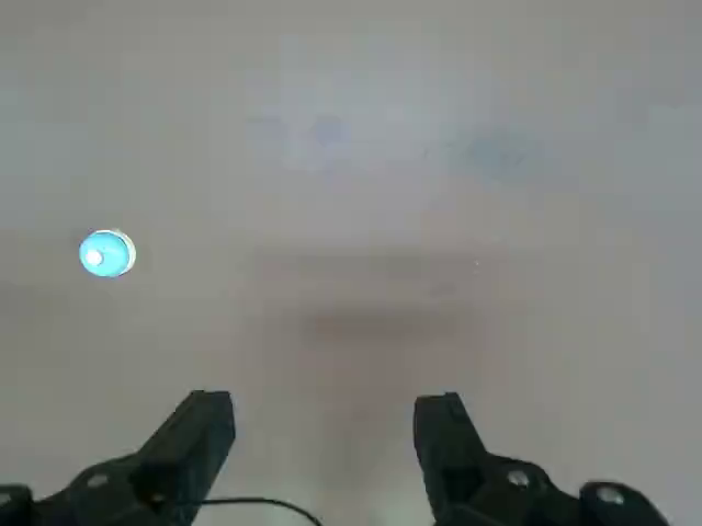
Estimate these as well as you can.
### pixel (290,31) or pixel (442,340) nearer to camera
Pixel (290,31).

### Please estimate how far pixel (314,190) lies from pixel (581,217).
Approximately 354 mm.

### how far away is pixel (258,284) from the camera in this shot
Approximately 580 mm.

### Work out how far pixel (129,410) is from the camera's viewpoint.
Approximately 623 mm.

